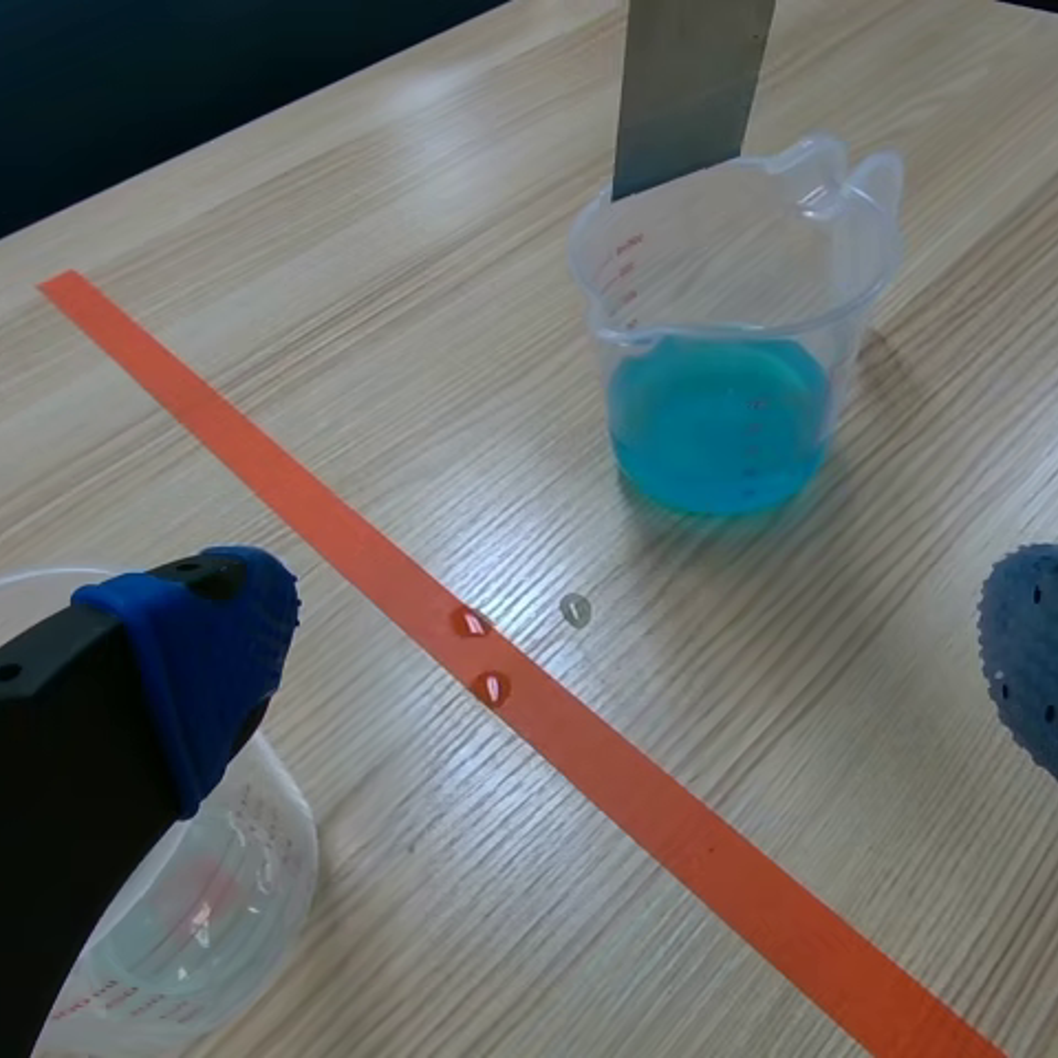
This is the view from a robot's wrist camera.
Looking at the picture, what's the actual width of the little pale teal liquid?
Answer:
Best guess: 2.6 in.
